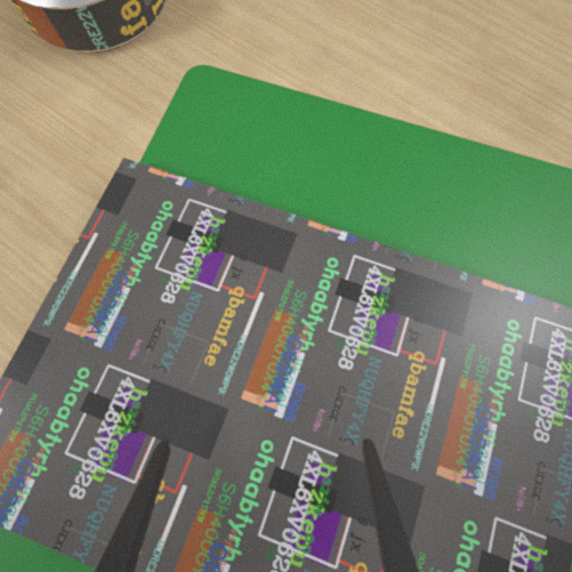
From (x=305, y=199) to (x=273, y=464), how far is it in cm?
12.4

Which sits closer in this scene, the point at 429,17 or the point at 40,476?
the point at 40,476

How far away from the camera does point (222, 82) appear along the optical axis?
8.69 inches

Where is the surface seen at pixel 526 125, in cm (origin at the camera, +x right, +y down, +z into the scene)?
(13.1, -8.8, 21.2)

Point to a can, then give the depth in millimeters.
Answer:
[85, 0], 196 millimeters

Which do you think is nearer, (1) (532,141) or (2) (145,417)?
(2) (145,417)

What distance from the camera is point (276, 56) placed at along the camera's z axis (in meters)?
0.226

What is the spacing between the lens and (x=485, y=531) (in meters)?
0.151

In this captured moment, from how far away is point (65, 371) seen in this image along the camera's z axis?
0.169m

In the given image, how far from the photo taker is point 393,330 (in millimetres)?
172

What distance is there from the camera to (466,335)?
6.75 inches

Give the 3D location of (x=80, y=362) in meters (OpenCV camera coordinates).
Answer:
(-0.088, 0.033, 0.170)

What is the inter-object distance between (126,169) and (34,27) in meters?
0.106

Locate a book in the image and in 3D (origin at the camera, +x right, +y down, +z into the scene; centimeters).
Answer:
[288,407], at (0.1, 5.0, 16.4)

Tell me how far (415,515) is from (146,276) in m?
0.149

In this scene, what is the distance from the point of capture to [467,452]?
0.521ft

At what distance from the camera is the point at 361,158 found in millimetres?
207

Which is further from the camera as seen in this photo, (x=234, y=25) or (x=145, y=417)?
(x=234, y=25)

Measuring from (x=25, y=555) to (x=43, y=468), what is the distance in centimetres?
3.6
